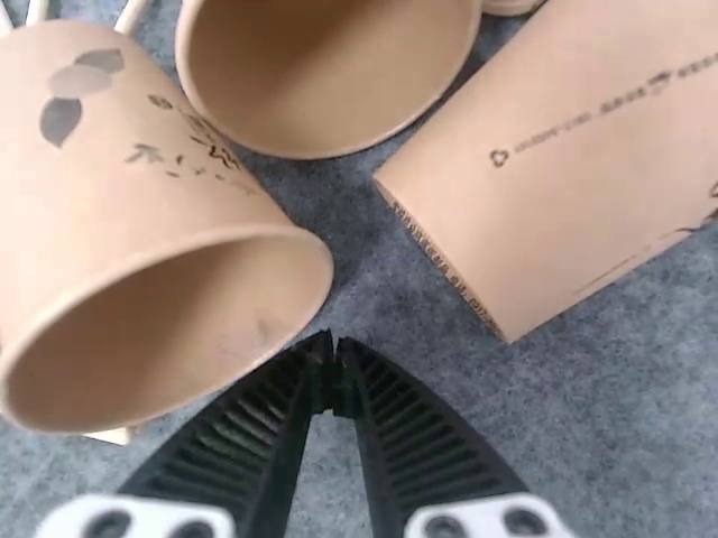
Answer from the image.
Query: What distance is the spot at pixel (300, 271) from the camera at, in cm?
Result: roughly 14.0 cm
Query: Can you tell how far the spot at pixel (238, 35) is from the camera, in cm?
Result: roughly 12.6 cm
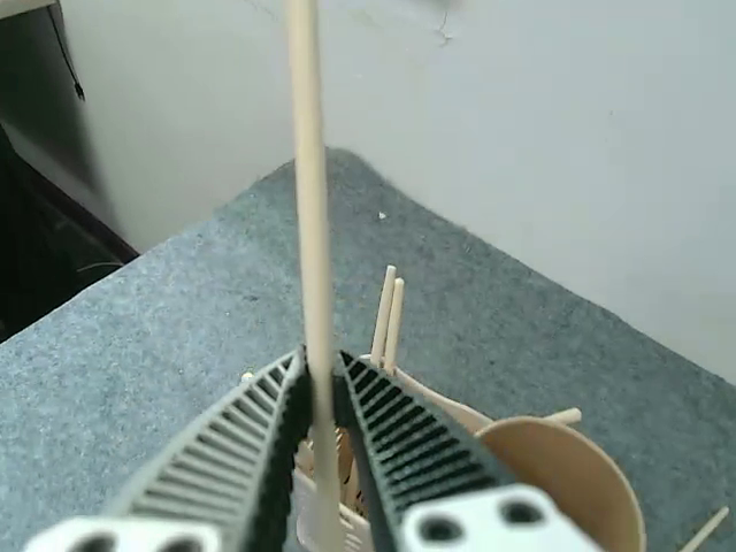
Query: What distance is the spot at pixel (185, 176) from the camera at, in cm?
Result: roughly 91.5 cm
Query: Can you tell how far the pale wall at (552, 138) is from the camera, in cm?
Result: roughly 45.2 cm
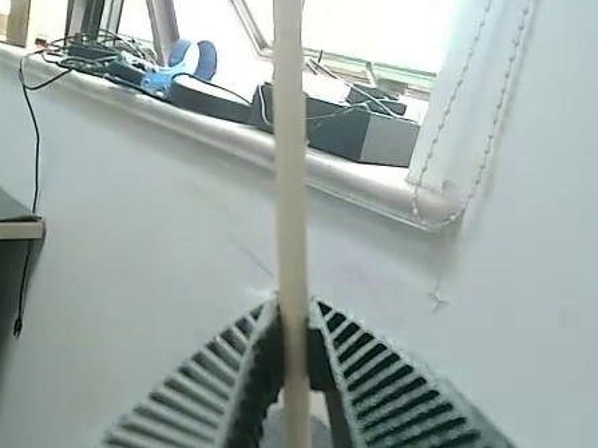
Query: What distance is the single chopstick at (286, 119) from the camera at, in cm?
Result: roughly 11.5 cm
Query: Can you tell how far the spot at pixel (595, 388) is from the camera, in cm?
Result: roughly 43.5 cm
